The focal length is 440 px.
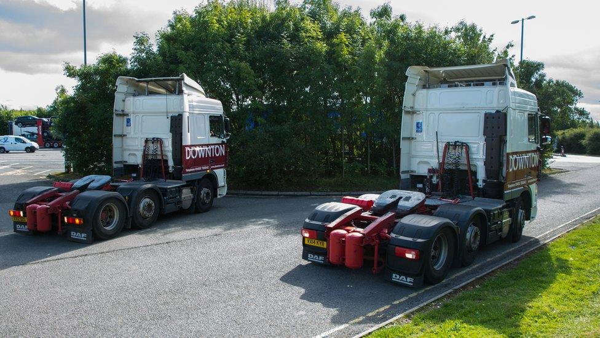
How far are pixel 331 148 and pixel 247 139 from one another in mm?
4251

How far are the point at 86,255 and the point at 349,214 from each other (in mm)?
4635

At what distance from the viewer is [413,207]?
7.01 meters

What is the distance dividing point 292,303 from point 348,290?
922 millimetres

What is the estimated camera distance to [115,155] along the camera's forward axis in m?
12.0

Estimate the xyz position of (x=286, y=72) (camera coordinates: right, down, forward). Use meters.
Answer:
(-0.55, -3.78, 17.48)

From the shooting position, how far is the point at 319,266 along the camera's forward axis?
714 cm

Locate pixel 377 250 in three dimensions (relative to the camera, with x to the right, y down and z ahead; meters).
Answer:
(1.10, 1.17, 6.33)

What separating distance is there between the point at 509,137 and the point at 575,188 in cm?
1168

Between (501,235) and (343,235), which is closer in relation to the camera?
(343,235)

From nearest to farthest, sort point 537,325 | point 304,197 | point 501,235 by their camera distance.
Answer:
point 537,325, point 501,235, point 304,197

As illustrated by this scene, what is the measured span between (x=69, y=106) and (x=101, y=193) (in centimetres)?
966

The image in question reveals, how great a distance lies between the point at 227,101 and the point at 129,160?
5.68 meters

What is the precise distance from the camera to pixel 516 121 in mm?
8336

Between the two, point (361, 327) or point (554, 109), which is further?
point (554, 109)

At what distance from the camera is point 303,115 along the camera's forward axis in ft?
58.6

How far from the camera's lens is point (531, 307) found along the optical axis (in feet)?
17.1

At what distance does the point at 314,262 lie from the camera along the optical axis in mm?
6934

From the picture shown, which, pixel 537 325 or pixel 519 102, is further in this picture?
pixel 519 102

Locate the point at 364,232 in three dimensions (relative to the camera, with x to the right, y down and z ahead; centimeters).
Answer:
(91, 90, 628)

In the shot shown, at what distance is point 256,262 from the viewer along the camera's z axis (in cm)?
734

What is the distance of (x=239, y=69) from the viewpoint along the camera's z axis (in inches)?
637

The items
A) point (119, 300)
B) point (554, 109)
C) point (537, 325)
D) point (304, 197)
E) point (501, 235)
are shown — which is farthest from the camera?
point (554, 109)
